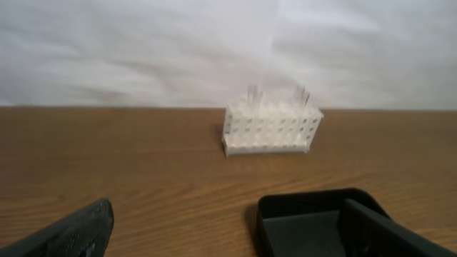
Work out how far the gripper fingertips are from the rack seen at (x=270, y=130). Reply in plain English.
Distance from the fingertips to the rack seen at (x=270, y=130): 14.2 inches.

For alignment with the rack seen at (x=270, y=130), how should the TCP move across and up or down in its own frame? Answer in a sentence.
Move the gripper 2.7 inches right and 5.0 inches down.

